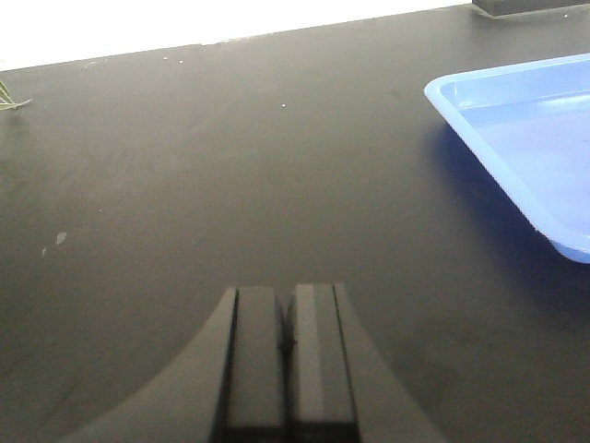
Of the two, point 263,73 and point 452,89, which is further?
point 263,73

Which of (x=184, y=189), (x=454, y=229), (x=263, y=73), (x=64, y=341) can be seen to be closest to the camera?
(x=64, y=341)

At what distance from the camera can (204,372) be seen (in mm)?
78

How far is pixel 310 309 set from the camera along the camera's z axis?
9.8 centimetres

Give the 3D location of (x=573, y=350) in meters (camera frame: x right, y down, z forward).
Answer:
(0.146, 0.075, 0.232)

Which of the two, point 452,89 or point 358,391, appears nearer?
point 358,391

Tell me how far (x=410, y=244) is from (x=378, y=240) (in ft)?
0.071

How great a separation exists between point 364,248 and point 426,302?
0.193ft

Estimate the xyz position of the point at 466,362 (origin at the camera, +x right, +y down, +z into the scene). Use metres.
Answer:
(0.092, 0.082, 0.235)

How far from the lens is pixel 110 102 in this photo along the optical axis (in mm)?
601

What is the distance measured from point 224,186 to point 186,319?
0.481 ft

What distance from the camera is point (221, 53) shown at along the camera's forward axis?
2.305 ft

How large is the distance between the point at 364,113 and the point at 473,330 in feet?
0.934

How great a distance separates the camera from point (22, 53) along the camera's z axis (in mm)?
762

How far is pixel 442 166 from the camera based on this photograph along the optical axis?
1.247 ft

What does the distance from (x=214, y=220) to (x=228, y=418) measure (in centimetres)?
29.4

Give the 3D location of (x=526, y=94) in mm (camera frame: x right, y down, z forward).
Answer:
(234, -104, 445)

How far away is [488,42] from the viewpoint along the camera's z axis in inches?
23.61

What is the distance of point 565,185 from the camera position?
0.335m

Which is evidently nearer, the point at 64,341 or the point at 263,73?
the point at 64,341

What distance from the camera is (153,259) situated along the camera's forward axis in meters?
0.334

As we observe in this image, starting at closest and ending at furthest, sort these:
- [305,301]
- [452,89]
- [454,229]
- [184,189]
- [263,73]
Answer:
[305,301], [454,229], [184,189], [452,89], [263,73]

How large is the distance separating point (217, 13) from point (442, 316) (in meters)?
0.641
